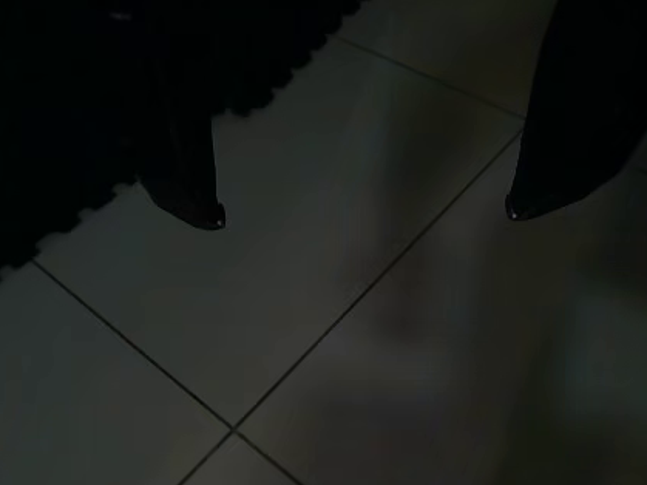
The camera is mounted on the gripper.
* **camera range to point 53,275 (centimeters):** 70
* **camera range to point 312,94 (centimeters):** 90
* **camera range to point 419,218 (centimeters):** 75
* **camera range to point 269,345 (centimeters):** 65
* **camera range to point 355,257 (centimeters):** 71
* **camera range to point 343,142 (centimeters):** 83
